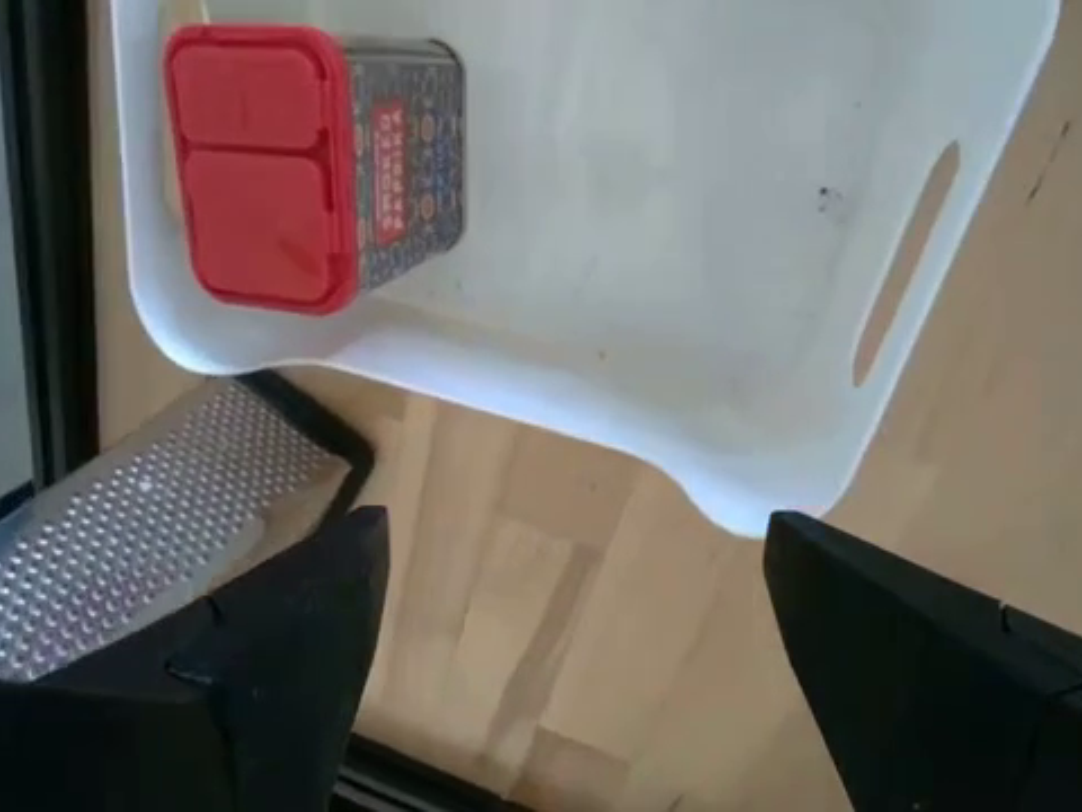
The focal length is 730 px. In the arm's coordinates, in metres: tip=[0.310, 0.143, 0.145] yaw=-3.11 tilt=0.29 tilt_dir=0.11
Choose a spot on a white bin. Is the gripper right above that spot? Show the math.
White bin: pixel (684, 249)
Going straight down, the gripper lands at: (666, 312)
Error right in the picture: about 0.004 m
Error up in the picture: about 0.022 m
Picture right, in the arm's axes = (cos(yaw), sin(yaw)) = (cos(-3.11), sin(-3.11)) = (-1.000, -0.032)
Picture up, in the arm's axes = (-sin(yaw), cos(yaw)) = (0.032, -1.000)
Move = error right * picture right + error up * picture up = 0.004 * (-1.000, -0.032) + 0.022 * (0.032, -1.000) = (-0.003, -0.022) m
Target = tip + move = (0.310, 0.143) + (-0.003, -0.022) = (0.307, 0.121) m
Length of the move = sqrt((-0.003)^2 + (-0.022)^2) = 0.022 m
Lined up (within 0.02 m)? 0.022 >= 0.02, so no
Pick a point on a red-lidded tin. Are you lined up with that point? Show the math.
Red-lidded tin: pixel (309, 165)
Going straight down, the gripper lands at: (666, 312)
Error right in the picture: about -0.076 m
Error up in the picture: about 0.050 m
Picture right, in the arm's axes = (cos(yaw), sin(yaw)) = (cos(-3.11), sin(-3.11)) = (-1.000, -0.032)
Picture up, in the arm's axes = (-sin(yaw), cos(yaw)) = (0.032, -1.000)
Move = error right * picture right + error up * picture up = -0.076 * (-1.000, -0.032) + 0.050 * (0.032, -1.000) = (0.078, -0.048) m
Target = tip + move = (0.310, 0.143) + (0.078, -0.048) = (0.388, 0.095) m
Length of the move = sqrt(0.078^2 + (-0.048)^2) = 0.092 m
Lined up (within 0.02 m)? 0.092 >= 0.02, so no
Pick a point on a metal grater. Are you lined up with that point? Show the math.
Metal grater: pixel (75, 562)
Going straight down, the gripper lands at: (666, 312)
Error right in the picture: about -0.151 m
Error up in the picture: about -0.054 m
Picture right, in the arm's axes = (cos(yaw), sin(yaw)) = (cos(-3.11), sin(-3.11)) = (-1.000, -0.032)
Picture up, in the arm's axes = (-sin(yaw), cos(yaw)) = (0.032, -1.000)
Move = error right * picture right + error up * picture up = -0.151 * (-1.000, -0.032) + (-0.054) * (0.032, -1.000) = (0.149, 0.059) m
Target = tip + move = (0.310, 0.143) + (0.149, 0.059) = (0.459, 0.202) m
Length of the move = sqrt(0.149^2 + 0.059^2) = 0.160 m
Lined up (within 0.02 m)? 0.160 >= 0.02, so no
